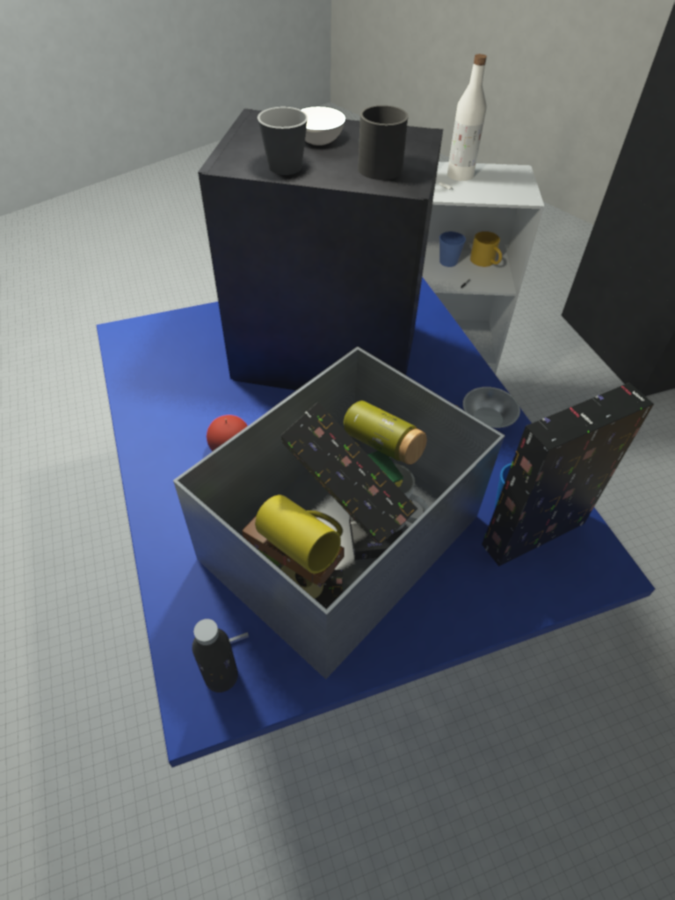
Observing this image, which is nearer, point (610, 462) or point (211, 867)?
point (610, 462)

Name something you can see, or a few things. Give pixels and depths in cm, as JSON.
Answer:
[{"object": "box", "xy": [348, 474], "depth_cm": 88.5}]

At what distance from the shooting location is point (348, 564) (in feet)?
3.447

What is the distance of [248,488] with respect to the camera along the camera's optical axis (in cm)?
105.0

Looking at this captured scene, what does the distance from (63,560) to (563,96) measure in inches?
119.62

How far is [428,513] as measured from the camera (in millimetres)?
865

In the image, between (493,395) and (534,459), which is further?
(493,395)

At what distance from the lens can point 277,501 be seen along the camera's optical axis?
92.0 centimetres

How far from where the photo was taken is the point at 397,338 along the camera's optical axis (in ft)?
3.813

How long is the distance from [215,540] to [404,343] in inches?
20.48

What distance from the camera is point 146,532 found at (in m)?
1.088

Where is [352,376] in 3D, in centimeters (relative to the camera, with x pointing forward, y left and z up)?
(111.8, -2.8, 13.2)

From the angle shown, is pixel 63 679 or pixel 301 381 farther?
pixel 63 679

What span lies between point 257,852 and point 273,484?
3.054 ft

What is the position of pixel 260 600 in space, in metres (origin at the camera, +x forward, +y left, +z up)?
(0.930, 0.115, -0.225)

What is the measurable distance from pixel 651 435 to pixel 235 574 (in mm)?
1905

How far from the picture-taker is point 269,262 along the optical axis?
109.1 cm

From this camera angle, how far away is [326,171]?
100.3 cm
